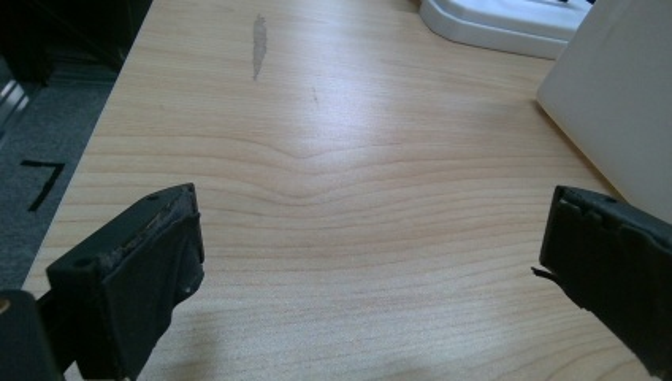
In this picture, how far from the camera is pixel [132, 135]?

5.4 in

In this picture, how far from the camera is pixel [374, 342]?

4.1 in

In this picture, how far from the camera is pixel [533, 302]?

5.0 in

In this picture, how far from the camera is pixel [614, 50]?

7.3 in

